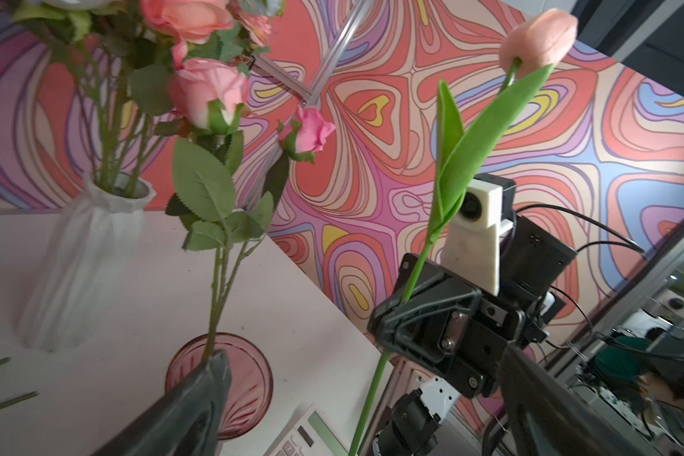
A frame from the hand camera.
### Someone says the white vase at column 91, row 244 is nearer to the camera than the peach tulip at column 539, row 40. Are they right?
no

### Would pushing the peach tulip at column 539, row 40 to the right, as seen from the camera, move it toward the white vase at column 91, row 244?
no

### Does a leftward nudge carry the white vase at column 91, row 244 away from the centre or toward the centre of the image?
away from the centre

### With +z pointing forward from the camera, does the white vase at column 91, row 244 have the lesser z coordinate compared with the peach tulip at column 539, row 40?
no

